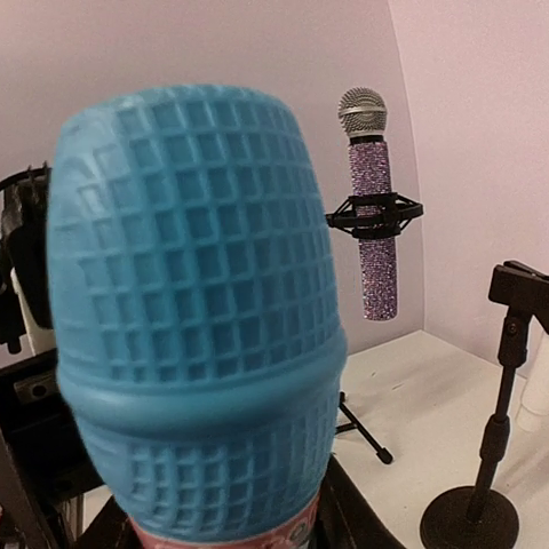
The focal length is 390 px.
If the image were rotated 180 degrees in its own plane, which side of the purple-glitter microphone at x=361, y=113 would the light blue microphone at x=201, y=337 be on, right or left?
Right

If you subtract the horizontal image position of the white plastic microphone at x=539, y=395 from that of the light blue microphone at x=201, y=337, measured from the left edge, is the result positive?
No

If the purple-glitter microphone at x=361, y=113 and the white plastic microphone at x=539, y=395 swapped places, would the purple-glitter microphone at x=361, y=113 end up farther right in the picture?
Yes

